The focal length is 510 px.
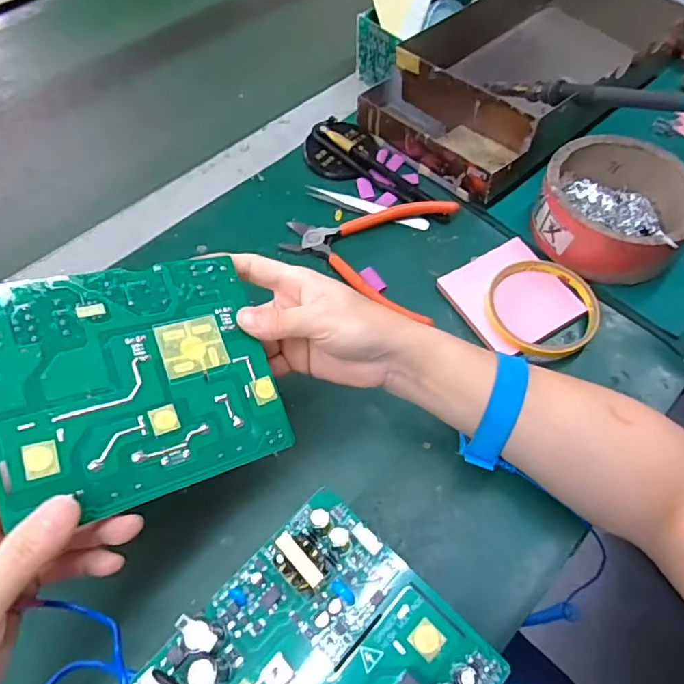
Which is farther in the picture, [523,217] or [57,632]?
[523,217]

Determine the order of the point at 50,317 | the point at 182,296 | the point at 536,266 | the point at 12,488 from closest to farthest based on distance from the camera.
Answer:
the point at 12,488 → the point at 50,317 → the point at 182,296 → the point at 536,266

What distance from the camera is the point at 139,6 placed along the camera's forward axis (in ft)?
2.168

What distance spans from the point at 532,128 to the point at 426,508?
312 millimetres

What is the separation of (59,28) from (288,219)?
16.51 inches

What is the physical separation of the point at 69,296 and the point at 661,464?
0.321 metres

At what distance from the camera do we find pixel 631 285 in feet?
1.335

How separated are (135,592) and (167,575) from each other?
0.018 m

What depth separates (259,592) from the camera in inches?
9.36

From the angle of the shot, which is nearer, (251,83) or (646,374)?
(646,374)

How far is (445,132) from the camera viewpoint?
1.571ft

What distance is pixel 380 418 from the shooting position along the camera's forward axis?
36.1 centimetres

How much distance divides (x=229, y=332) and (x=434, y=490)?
0.552ft

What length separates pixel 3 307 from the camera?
0.240m

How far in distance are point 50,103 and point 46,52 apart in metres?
0.094

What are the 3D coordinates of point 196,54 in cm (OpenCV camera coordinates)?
(-16.3, -32.5, 58.3)

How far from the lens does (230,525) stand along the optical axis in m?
0.327

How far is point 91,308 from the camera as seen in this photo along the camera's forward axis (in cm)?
25.7

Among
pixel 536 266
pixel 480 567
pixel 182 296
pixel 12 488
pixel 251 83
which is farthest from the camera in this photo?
pixel 251 83

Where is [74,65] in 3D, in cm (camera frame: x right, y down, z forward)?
(-29.8, -31.0, 58.5)

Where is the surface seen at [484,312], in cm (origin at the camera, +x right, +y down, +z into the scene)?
(11.0, -2.3, 38.9)

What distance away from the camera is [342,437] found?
35.4 cm

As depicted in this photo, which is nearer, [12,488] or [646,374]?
[12,488]
